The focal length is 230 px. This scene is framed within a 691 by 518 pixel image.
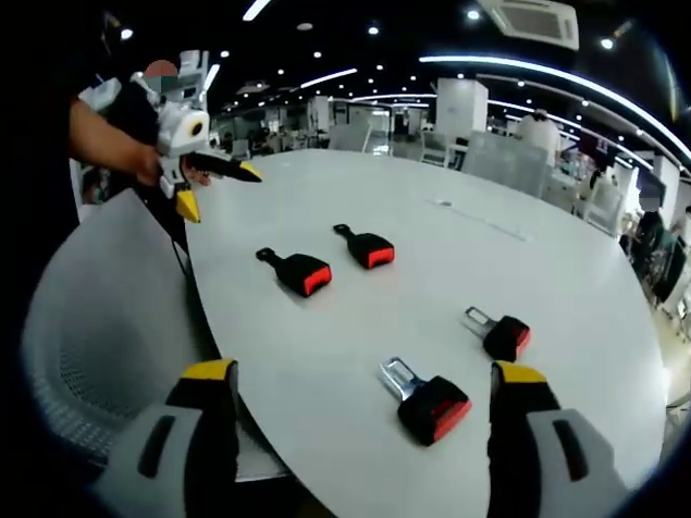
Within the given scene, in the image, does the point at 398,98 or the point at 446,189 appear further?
the point at 398,98

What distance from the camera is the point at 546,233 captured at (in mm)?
468

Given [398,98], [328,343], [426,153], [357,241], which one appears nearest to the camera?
[328,343]

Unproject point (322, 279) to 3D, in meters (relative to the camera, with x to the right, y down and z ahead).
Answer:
(-0.029, 0.026, 0.295)

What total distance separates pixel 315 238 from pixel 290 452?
348 millimetres

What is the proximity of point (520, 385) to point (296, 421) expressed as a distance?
0.558 ft

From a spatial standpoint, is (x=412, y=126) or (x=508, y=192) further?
(x=412, y=126)

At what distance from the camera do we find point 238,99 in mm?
4884

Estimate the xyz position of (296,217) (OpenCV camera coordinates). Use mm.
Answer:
(-112, -96, 513)

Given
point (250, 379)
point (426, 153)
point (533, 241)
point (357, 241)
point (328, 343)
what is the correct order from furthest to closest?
1. point (426, 153)
2. point (533, 241)
3. point (357, 241)
4. point (328, 343)
5. point (250, 379)

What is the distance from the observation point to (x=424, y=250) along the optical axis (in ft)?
1.255

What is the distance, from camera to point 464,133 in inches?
155.23

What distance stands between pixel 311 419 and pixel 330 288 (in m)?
0.173

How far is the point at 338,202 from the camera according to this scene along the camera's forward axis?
58.9 centimetres

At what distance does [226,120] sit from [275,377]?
7.218 meters

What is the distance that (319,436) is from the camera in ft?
0.476

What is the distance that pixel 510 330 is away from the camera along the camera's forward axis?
18.6 centimetres

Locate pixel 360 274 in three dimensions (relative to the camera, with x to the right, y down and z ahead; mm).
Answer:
(22, 23, 329)

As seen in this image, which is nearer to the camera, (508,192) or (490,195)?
(490,195)

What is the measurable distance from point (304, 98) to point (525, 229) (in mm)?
7148

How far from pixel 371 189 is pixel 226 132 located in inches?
264.23

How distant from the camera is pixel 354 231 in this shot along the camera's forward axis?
444 mm

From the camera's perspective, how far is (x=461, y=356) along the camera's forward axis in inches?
8.05
